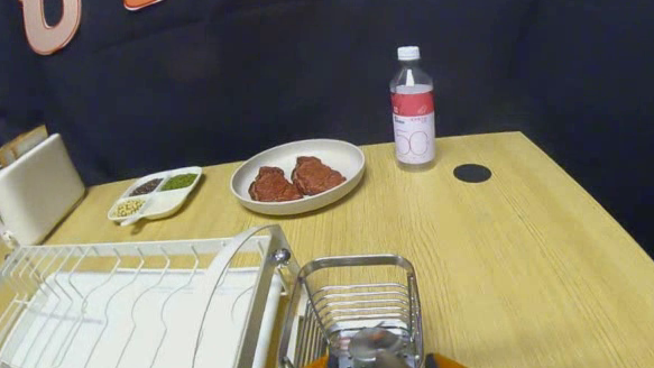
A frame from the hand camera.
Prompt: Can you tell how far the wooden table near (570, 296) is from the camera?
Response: 9.5 in from the camera.

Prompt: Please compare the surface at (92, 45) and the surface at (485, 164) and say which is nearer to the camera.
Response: Closer: the surface at (485, 164)

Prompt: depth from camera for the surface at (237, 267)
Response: Roughly 14.1 in from the viewpoint.

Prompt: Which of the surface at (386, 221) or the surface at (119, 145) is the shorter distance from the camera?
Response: It looks like the surface at (386, 221) is nearer.

